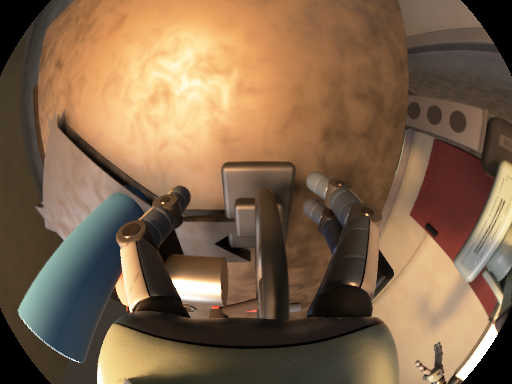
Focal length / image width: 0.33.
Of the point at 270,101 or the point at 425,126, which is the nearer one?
the point at 270,101

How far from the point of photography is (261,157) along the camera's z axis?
27.2 cm

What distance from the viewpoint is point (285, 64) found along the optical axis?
20.2cm

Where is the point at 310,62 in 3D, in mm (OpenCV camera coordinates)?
(84, -200, 199)

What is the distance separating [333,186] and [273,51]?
0.748 ft

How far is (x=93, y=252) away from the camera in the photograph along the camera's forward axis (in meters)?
0.14

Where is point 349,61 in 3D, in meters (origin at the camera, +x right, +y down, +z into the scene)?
(0.156, -0.218, 0.192)

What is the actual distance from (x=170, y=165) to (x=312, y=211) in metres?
0.25

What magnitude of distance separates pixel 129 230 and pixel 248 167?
20.2 cm

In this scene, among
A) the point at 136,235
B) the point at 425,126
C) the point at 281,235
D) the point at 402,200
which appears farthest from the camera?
the point at 402,200

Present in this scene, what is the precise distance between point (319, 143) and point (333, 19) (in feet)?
0.77

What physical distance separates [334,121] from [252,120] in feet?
0.45

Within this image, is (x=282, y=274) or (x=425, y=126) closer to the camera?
(x=282, y=274)

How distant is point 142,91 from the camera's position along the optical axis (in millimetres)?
204

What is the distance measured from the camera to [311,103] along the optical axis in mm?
231

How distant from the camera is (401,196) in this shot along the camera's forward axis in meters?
1.23

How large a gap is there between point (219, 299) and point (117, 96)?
0.36 meters

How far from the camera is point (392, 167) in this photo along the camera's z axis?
0.934 ft

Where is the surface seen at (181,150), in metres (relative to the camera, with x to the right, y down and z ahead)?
(-0.125, -0.070, 0.260)

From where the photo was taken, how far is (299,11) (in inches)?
5.97

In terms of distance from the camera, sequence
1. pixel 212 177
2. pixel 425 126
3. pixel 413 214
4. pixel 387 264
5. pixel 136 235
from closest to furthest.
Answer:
pixel 136 235
pixel 387 264
pixel 212 177
pixel 425 126
pixel 413 214

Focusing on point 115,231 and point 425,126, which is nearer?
point 115,231

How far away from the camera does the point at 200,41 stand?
0.578 ft
